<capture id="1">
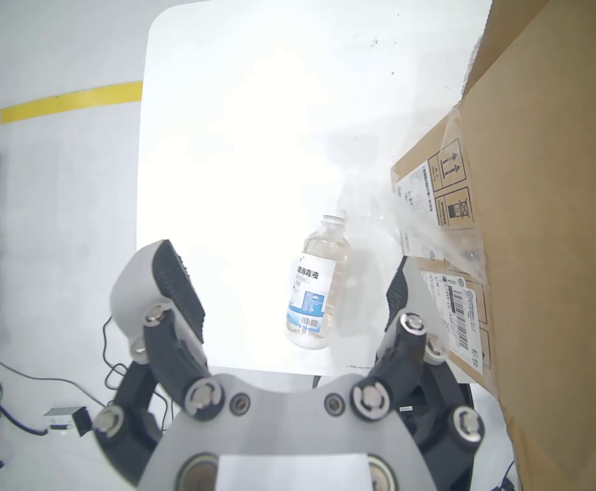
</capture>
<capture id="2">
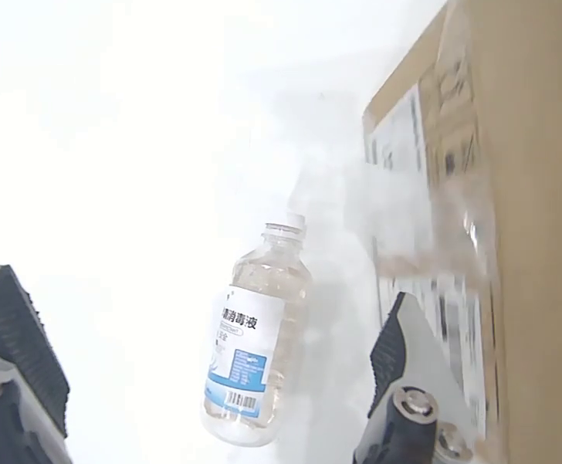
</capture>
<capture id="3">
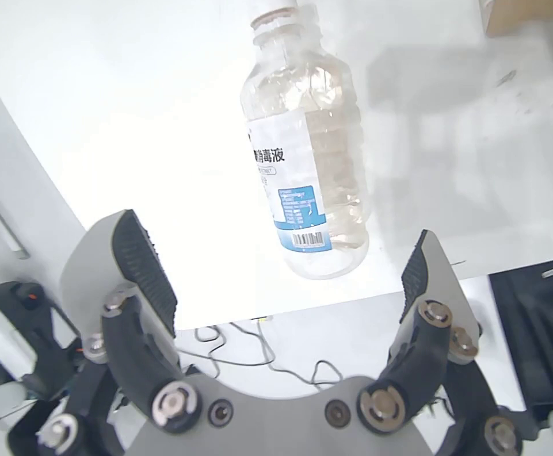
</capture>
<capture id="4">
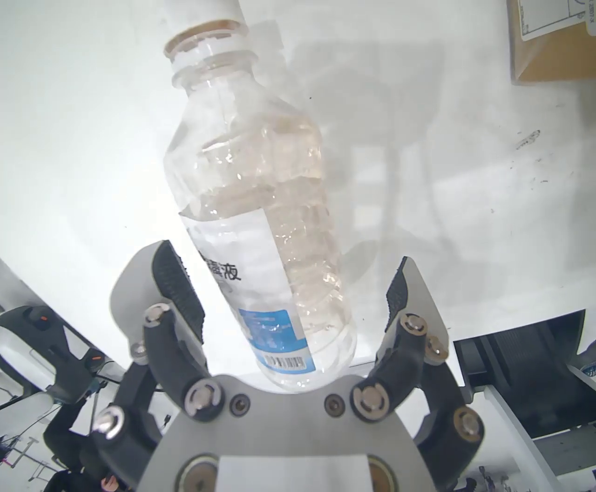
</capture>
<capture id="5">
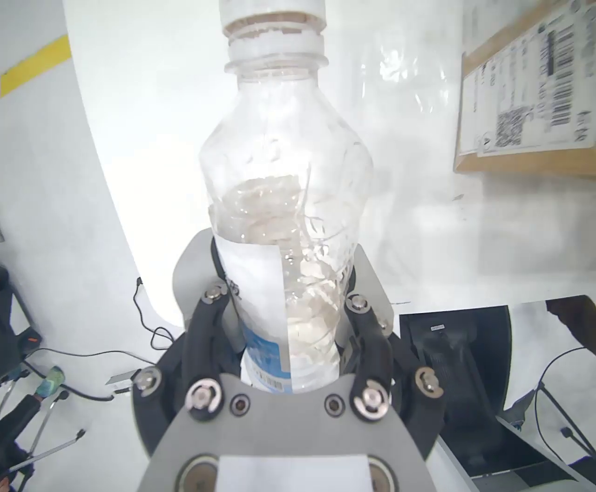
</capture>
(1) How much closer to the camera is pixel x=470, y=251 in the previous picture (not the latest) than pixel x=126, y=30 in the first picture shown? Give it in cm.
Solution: 88.2 centimetres
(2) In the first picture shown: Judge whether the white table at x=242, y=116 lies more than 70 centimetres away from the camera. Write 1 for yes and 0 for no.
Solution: 0
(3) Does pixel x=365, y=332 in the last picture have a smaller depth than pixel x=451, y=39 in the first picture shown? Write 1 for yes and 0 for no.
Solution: 1
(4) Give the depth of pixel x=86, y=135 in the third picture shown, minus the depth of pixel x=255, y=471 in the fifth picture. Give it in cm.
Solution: 23.5 centimetres
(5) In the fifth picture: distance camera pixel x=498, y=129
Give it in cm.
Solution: 16.7 centimetres
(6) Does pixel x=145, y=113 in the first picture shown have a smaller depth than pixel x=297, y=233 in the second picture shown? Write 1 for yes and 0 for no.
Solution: 0
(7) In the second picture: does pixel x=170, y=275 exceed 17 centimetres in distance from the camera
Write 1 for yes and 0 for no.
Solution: 1
